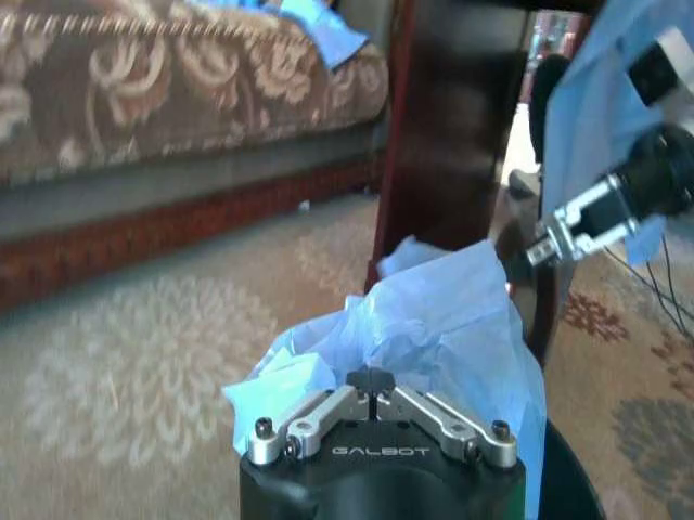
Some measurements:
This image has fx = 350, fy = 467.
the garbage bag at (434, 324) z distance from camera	9 in
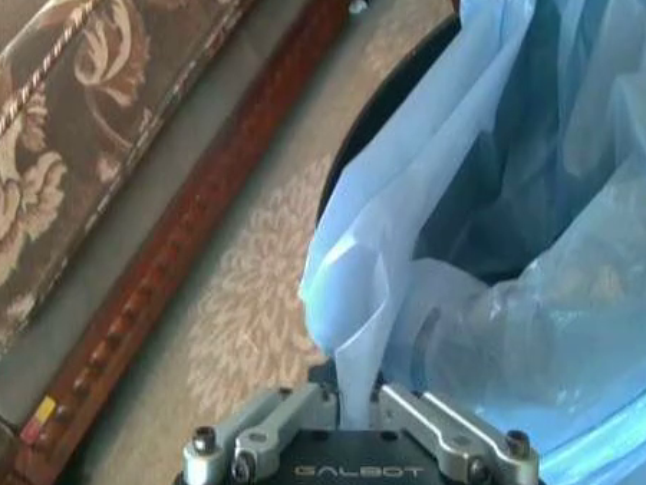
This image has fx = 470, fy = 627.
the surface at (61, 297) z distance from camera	30 in
